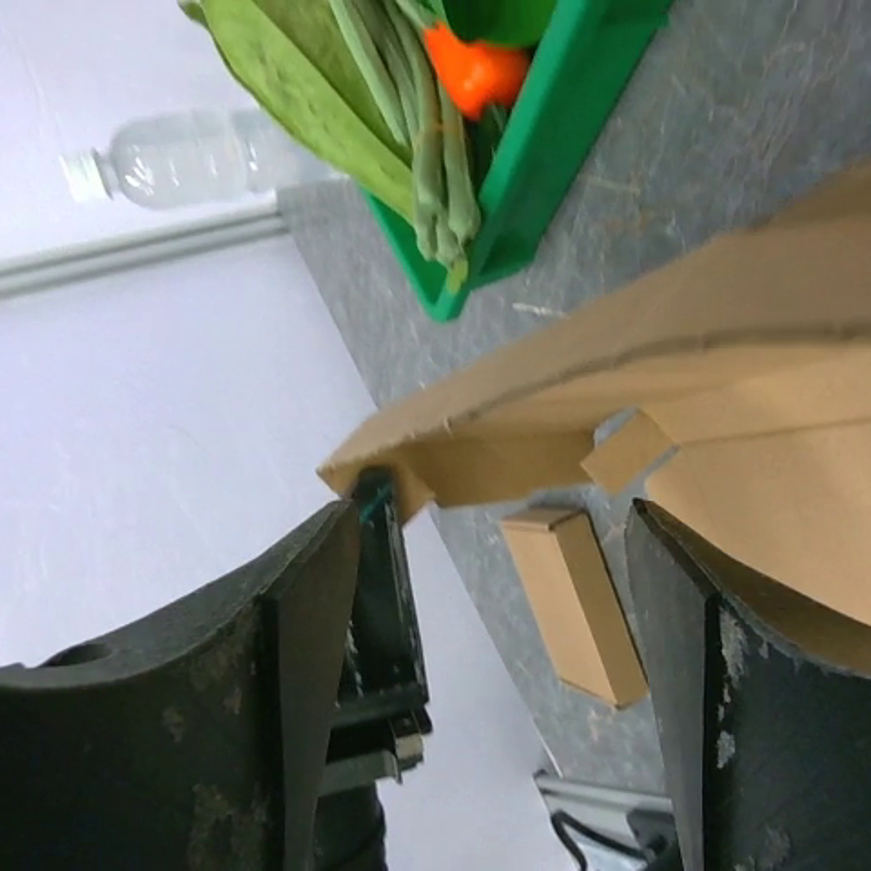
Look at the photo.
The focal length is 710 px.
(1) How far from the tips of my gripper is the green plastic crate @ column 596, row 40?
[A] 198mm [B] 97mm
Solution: [A] 198mm
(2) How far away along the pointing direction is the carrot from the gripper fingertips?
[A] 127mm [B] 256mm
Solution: [B] 256mm
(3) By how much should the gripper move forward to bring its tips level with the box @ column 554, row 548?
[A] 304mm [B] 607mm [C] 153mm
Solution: [C] 153mm
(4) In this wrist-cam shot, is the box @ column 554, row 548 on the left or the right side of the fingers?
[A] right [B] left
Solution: [A] right
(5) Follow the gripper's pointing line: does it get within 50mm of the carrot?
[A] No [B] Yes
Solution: [B] Yes
